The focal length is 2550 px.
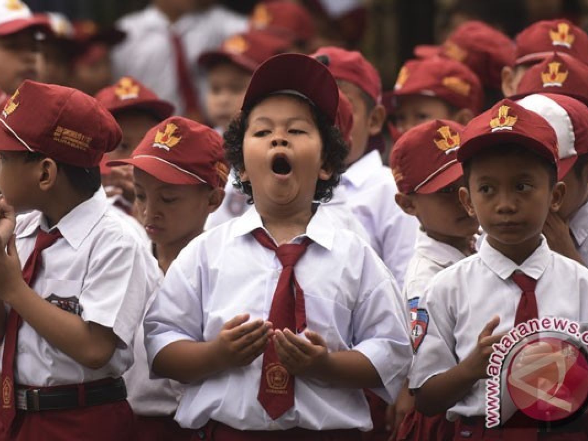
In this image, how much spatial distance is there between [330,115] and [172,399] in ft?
4.65

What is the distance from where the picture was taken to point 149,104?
41.6 feet

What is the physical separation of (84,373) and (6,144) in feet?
2.83

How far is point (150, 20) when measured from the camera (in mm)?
21729

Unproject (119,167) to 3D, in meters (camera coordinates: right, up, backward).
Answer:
(-0.82, 0.25, -12.05)

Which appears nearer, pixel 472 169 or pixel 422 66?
pixel 472 169

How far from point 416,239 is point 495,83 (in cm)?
438

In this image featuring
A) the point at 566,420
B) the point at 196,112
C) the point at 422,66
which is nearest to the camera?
the point at 566,420

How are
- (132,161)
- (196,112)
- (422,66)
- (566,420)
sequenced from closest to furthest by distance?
(566,420)
(132,161)
(422,66)
(196,112)

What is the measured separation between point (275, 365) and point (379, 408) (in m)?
2.23

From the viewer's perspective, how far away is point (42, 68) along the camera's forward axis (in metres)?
17.1

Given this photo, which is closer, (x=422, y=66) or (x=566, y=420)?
(x=566, y=420)

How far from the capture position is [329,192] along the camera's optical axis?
936 centimetres

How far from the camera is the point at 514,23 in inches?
783

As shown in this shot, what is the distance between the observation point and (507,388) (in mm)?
8409

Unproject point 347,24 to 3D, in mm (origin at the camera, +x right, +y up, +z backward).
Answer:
(461, 1688, -21940)

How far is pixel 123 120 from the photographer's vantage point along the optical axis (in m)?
12.7

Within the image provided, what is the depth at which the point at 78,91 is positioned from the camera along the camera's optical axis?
9325 mm

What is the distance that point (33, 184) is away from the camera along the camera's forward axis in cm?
907

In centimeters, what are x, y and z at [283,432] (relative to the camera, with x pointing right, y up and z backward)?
(-3, -71, -848)

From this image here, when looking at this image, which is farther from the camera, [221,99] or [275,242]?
[221,99]

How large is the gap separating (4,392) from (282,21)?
11941 mm

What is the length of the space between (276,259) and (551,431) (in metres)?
1.10
